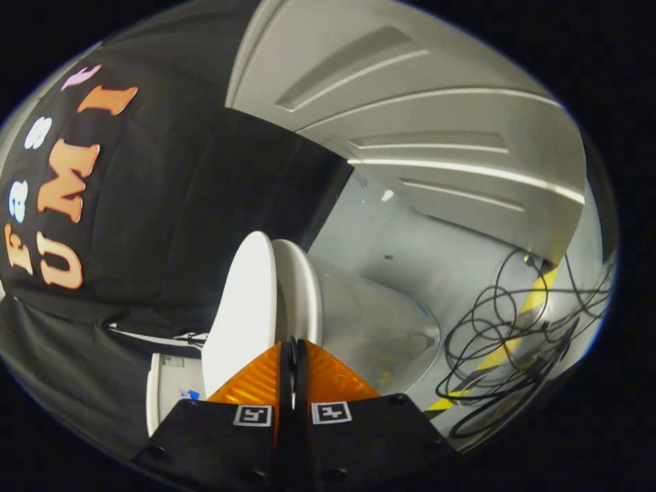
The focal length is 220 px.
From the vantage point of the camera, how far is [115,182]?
53.5 centimetres

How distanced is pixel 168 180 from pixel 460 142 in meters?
0.936

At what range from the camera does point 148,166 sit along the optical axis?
0.593 meters

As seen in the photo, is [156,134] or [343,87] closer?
[343,87]

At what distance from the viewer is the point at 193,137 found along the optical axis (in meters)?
0.636

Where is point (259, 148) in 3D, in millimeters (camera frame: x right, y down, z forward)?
(-269, -470, 802)

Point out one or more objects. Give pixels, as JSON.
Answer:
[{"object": "white toilet lid", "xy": [243, 307]}]

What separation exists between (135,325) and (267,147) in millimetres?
1382

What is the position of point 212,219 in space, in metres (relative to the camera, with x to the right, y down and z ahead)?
(-0.501, -0.139, 0.863)

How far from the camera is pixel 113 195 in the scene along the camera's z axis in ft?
1.811

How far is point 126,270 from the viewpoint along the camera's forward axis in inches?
28.88

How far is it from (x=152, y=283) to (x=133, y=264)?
0.169 m

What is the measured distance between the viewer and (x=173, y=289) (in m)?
0.936

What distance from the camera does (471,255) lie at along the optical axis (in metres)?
0.385

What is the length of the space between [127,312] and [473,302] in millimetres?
1539

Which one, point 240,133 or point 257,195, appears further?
point 257,195

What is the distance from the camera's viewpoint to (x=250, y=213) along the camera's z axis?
945 millimetres

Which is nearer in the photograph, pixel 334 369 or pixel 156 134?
pixel 334 369
